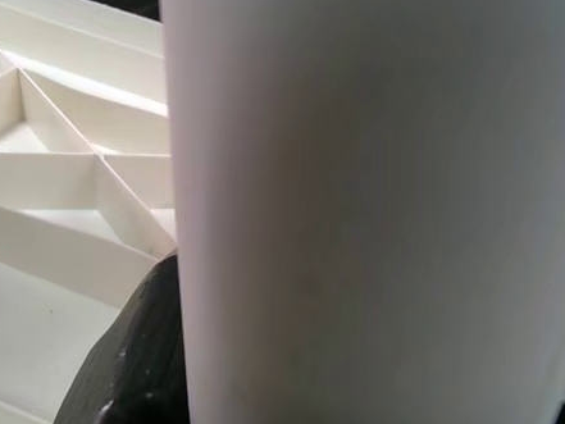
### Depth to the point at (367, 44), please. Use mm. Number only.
41

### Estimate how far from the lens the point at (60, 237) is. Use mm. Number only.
198

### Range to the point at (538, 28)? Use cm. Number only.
4.0

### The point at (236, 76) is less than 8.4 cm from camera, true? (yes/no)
Yes.

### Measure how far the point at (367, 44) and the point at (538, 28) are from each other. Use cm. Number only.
1.3

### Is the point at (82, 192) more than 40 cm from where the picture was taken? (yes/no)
No.

